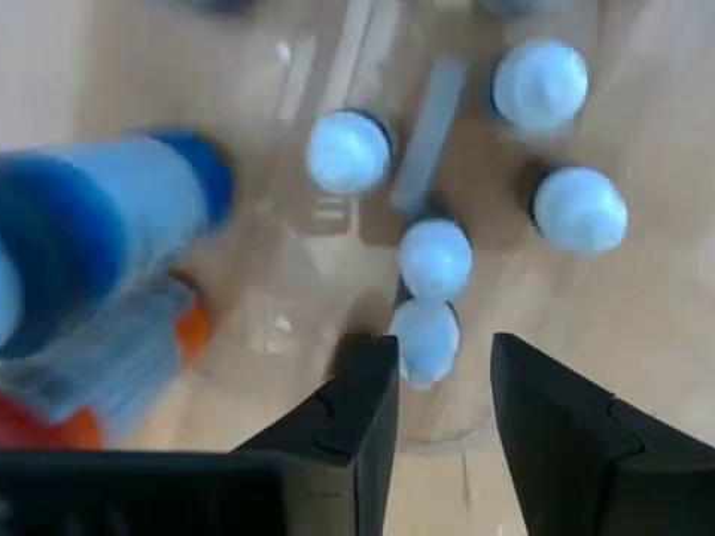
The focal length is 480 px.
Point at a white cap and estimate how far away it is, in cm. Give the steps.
Position in the image: (580, 210)
Endpoints: (534, 211), (626, 211)
Size in the image = 626 - 534 = 92 px
Actual size ≈ 2.3 cm
Depth = focal length · actual size / size in the image = 480 · 2.3 / 92 = 12.0 cm
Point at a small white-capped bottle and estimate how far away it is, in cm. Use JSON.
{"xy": [423, 326], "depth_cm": 13.8}
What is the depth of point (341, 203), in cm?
16.3
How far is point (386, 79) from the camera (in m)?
0.149
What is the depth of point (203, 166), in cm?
14.1
